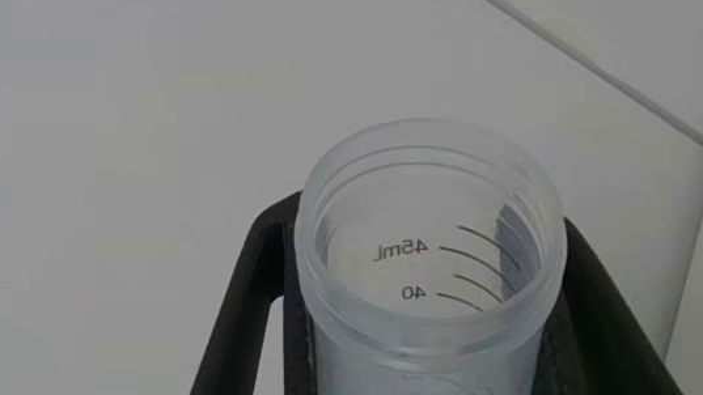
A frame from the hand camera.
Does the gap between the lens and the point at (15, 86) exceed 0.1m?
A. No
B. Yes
B
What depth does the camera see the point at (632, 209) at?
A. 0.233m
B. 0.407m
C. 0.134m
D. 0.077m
B
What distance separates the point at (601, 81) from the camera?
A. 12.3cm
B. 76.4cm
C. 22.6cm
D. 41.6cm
D
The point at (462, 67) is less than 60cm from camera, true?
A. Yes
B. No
A
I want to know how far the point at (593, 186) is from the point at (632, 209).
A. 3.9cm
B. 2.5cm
B
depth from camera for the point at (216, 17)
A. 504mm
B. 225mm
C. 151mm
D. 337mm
D
